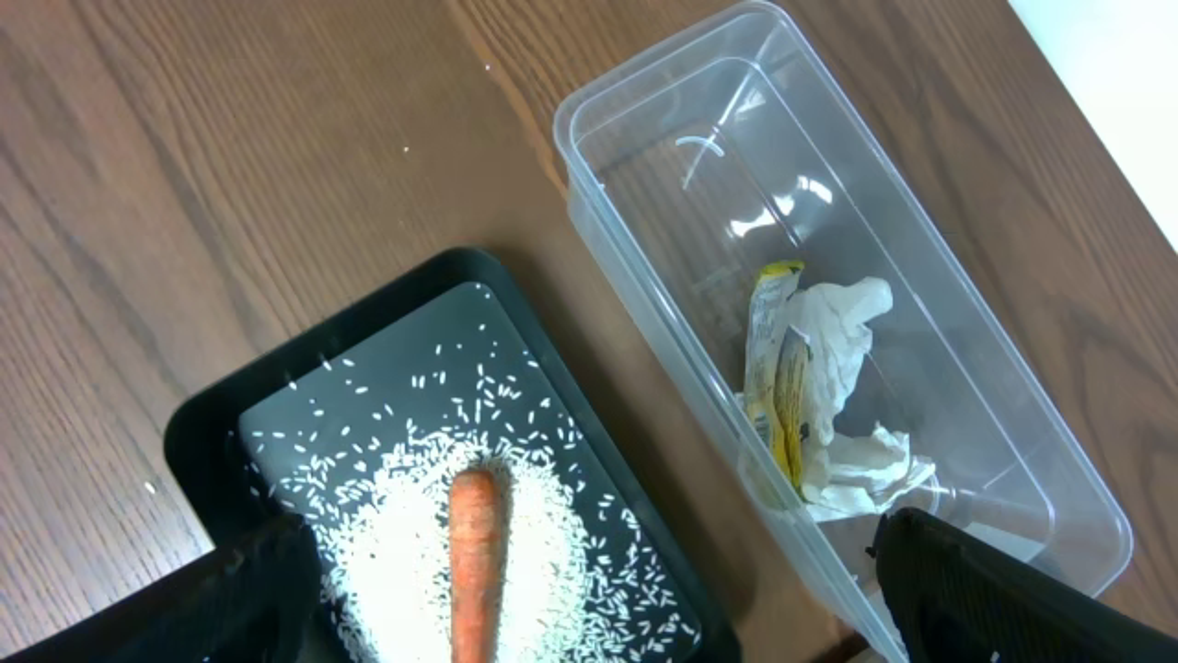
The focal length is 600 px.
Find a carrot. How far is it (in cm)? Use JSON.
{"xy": [475, 571], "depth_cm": 31.4}
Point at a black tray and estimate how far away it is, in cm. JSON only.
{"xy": [219, 433], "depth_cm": 31.8}
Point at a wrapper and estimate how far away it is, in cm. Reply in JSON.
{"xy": [783, 376], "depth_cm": 30.0}
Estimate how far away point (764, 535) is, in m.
0.353
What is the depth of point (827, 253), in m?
0.353
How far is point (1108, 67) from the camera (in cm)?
39.3
